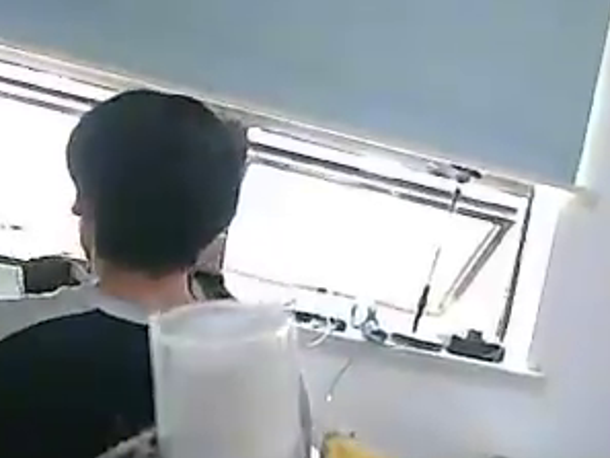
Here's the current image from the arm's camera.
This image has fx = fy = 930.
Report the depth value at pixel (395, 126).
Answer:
89.7 inches
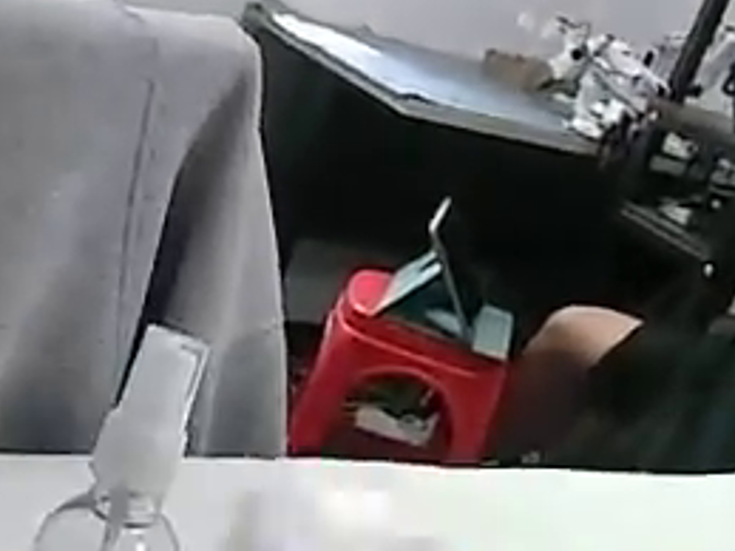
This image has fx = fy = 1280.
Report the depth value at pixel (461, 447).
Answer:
78.5 inches
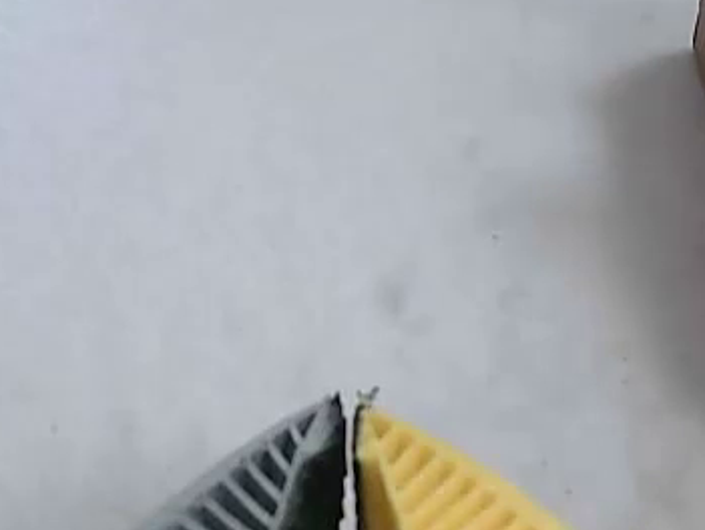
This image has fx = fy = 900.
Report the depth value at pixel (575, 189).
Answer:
12.6 inches
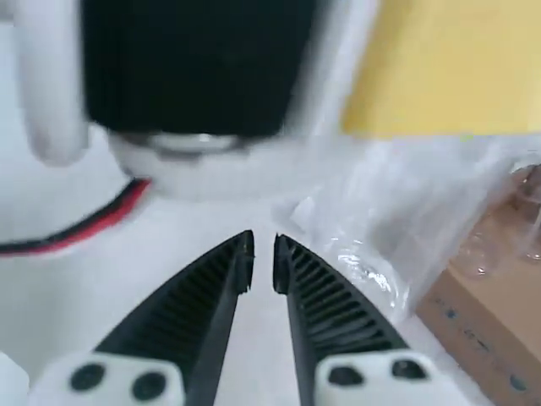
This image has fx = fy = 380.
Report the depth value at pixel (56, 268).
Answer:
10.2 inches
